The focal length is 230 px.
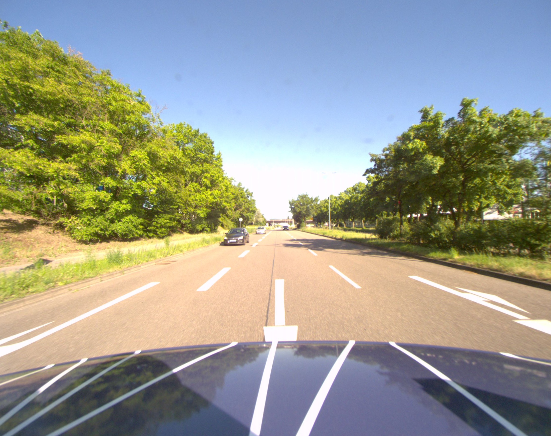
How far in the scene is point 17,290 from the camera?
16.4 feet

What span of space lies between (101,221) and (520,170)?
60.9ft

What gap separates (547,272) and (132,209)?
777 inches

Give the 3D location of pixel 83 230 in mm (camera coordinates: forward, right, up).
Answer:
(12649, -10677, -688)

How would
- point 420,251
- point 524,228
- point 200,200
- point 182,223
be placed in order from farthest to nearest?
point 182,223 → point 200,200 → point 420,251 → point 524,228

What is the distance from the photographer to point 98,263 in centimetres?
857

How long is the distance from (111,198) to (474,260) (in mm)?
19142

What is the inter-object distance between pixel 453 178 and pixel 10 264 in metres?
17.5

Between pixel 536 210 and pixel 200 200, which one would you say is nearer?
pixel 536 210

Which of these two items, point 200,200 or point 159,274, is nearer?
point 159,274

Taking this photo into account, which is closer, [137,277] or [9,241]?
[137,277]

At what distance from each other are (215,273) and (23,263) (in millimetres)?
7538

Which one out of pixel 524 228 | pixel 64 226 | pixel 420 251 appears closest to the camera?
pixel 524 228

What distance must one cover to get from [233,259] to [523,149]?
11.8 meters

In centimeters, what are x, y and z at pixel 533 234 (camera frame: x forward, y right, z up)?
(776, 877, -56)

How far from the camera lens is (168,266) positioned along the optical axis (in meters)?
9.95

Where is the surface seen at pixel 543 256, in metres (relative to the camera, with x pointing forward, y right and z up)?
(7.19, 8.47, -1.23)

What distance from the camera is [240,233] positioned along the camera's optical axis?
65.3ft

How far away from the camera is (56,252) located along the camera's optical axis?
35.3ft

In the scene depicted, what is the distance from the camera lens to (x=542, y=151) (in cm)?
689

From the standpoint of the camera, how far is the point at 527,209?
7233 millimetres

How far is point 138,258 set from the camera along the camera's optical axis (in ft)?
33.2

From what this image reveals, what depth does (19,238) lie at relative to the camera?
10.9 meters
